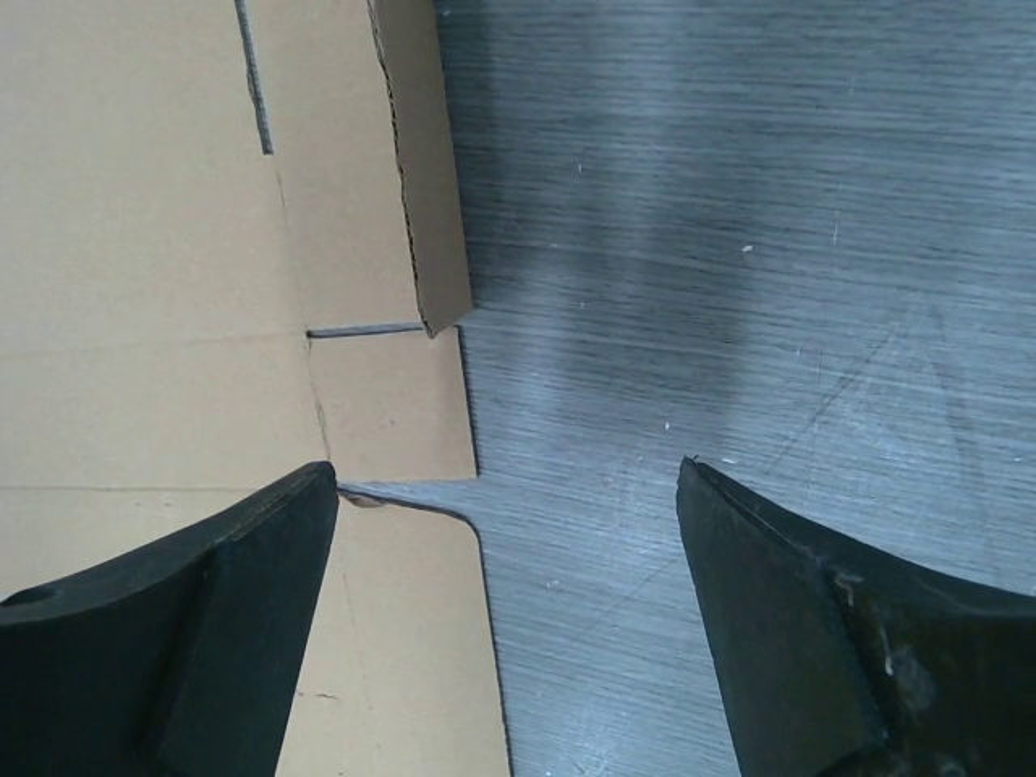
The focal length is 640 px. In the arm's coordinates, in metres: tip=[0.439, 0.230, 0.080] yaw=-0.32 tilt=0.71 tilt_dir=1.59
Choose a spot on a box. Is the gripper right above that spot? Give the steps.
Box: at (232, 267)
Spot straight below the gripper: (556, 410)
Error right in the image ≈ -0.120 m
Error up in the image ≈ 0.045 m
Image right, in the arm's axes = (cos(yaw), sin(yaw)) = (cos(-0.32), sin(-0.32)) = (0.949, -0.315)
Image up, in the arm's axes = (-sin(yaw), cos(yaw)) = (0.315, 0.949)
Move = error right × image right + error up × image up = -0.120 × (0.949, -0.315) + 0.045 × (0.315, 0.949) = (-0.100, 0.081) m
Target = tip + move = (0.439, 0.230) + (-0.100, 0.081) = (0.339, 0.311) m
Length of the move = √((-0.100)² + 0.081²) = 0.129 m
Lined up (within 0.02 m)? 0.129 ≥ 0.02, so no
